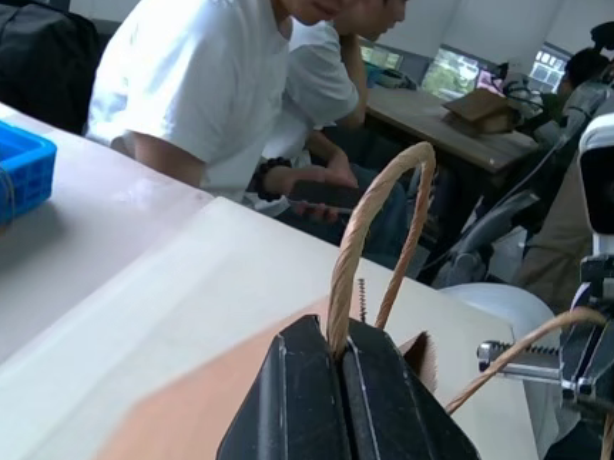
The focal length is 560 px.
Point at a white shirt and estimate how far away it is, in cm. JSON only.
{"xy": [201, 69], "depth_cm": 75.8}
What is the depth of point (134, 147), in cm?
81.3
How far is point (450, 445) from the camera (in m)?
0.066
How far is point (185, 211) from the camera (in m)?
0.639
